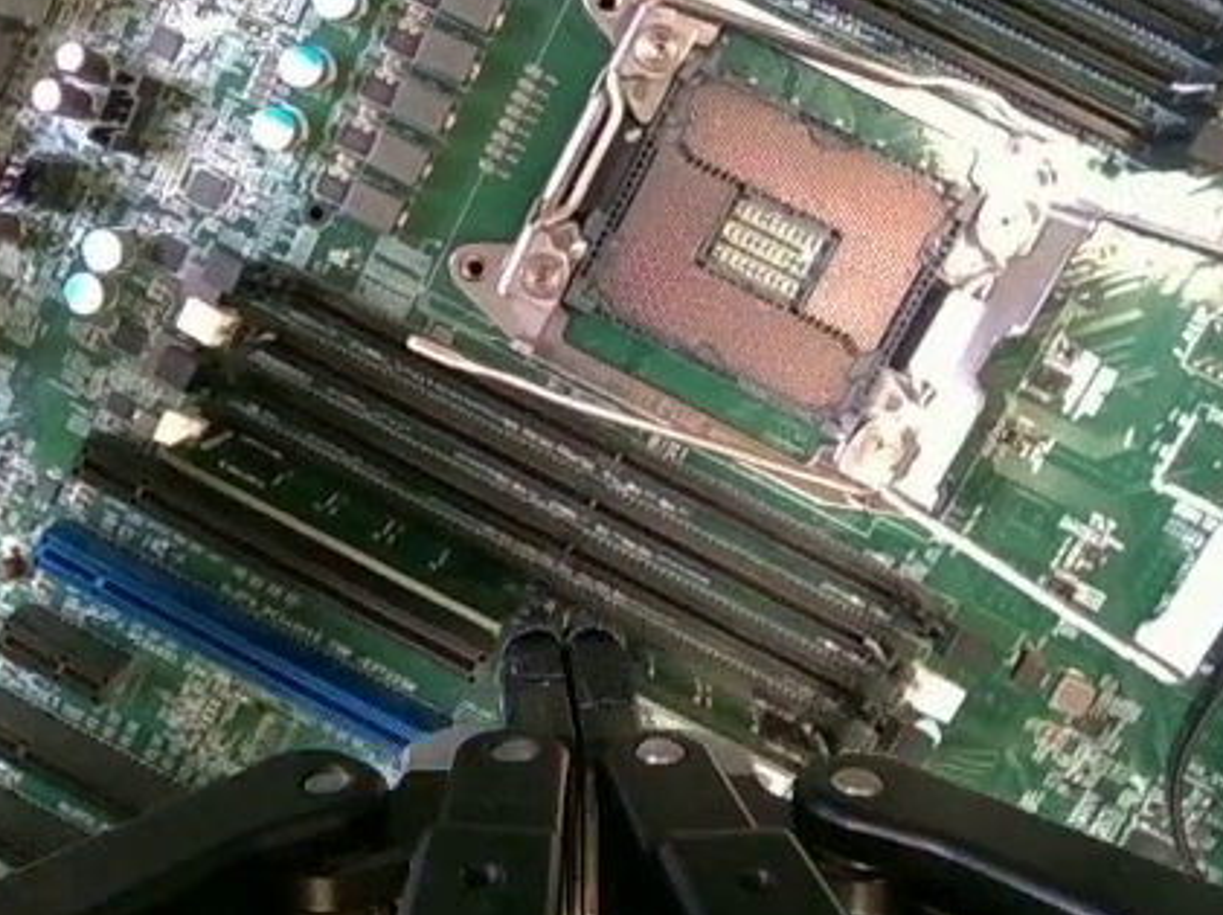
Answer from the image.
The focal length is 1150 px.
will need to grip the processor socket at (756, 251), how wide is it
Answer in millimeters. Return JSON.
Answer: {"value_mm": 59}
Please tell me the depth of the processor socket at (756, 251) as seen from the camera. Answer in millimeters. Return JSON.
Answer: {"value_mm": 213}
